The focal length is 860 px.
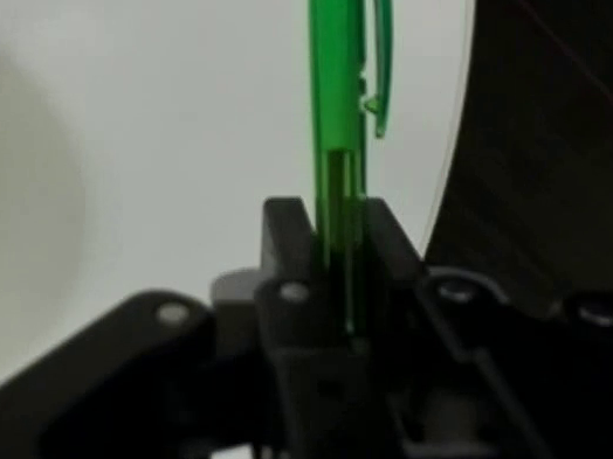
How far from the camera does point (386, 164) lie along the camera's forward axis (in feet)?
0.91

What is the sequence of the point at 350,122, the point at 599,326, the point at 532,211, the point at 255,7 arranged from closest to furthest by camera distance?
1. the point at 599,326
2. the point at 350,122
3. the point at 255,7
4. the point at 532,211

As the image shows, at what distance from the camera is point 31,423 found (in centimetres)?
9.5

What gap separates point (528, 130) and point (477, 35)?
0.13 m

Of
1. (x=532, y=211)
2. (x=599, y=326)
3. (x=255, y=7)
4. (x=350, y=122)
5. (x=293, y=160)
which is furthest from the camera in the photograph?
(x=532, y=211)

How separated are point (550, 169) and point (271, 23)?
2.928 ft

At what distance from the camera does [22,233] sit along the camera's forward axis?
0.27 meters

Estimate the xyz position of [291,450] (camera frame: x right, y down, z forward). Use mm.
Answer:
(-2, 22, 90)

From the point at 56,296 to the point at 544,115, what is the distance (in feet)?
2.88

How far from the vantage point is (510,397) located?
103 mm

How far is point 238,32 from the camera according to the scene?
25.3 cm

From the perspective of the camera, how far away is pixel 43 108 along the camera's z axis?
25.4 cm

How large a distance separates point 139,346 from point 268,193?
16.7 centimetres

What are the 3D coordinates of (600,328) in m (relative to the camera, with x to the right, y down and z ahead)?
(0.039, 0.013, 0.127)

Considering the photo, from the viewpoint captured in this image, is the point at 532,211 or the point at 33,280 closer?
the point at 33,280

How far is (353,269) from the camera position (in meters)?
0.16

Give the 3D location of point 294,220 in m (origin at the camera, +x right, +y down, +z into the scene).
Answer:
(-0.003, -0.002, 0.158)

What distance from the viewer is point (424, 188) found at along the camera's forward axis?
0.28 metres

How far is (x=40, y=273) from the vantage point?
0.910ft

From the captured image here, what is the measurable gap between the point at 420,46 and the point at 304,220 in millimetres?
122

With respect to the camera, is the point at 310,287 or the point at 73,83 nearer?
the point at 310,287

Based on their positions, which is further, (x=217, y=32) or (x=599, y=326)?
(x=217, y=32)

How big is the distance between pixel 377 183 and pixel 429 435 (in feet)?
0.51
